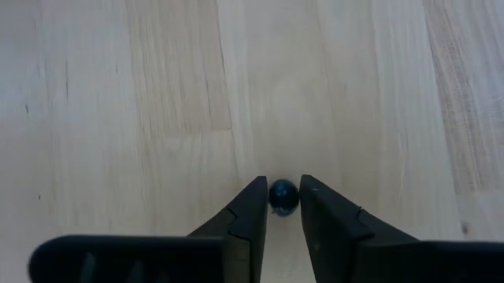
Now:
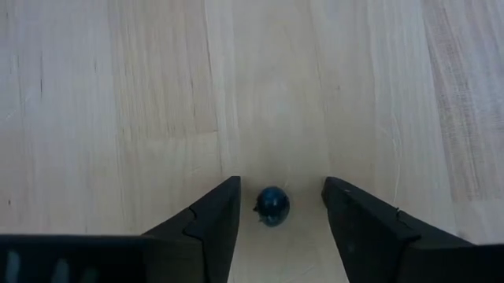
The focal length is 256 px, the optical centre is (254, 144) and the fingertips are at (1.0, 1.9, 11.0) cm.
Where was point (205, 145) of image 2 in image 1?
[220, 143]
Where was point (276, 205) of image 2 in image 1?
[287, 197]
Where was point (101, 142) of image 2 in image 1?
[122, 141]
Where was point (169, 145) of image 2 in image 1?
[186, 143]
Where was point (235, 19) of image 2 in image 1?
[246, 22]
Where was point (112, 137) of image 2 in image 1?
[133, 136]
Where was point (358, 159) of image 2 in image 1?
[365, 155]
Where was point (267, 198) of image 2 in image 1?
[278, 190]
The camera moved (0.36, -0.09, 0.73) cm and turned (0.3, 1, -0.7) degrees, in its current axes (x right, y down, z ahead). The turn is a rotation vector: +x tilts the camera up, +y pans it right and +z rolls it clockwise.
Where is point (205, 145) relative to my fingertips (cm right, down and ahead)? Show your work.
Same point in image 1: (220, 143)
Lens distortion: small
With the camera's turn undone = (220, 143) rotated by (-0.3, -1, 0.7) degrees = (215, 144)
Parallax in x = 215 − 205 = 10 px
Pixels from centre = 215 − 254 = -39 px
Depth = (focal length × move right − pixels from centre × move ahead) / parallax = (256 × 0.36 − (-39) × 0.73) / 10 = (92.16 − (-28.47)) / 10 = 120.63 / 10 = 12.1 cm
Right of the camera = (x − centre x) × depth / focal length = (205 − 254) × 12.1 / 256 = -2.3 cm
Down from the camera = (y − centre y) × depth / focal length = (145 − 144) × 12.1 / 256 = 0.0 cm
Offset = (right, down, depth) − fingertips = (-2.3, 0.0, 12.1) − (1.0, 1.9, 11.0) = (-3.3, -1.9, 1.1) cm
Between the fingers? no
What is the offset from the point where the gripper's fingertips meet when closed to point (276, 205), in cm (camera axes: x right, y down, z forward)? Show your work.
Same point in image 1: (287, 197)
Lens distortion: small
With the camera's turn undone = (287, 197) rotated by (-0.3, -1, 0.7) degrees = (282, 199)
Parallax in x = 282 − 276 = 6 px, too small to triangulate
Depth by eye ≈ 10.5 cm
Right of the camera = (x − centre x) × depth / focal length = (276 − 254) × 10.5 / 256 = 0.9 cm
Down from the camera = (y − centre y) × depth / focal length = (205 − 144) × 10.5 / 256 = 2.5 cm
Offset = (right, down, depth) − fingertips = (0.9, 2.5, 10.5) − (1.0, 1.9, 11.0) = (-0.1, 0.6, -0.5) cm
Between the fingers? yes
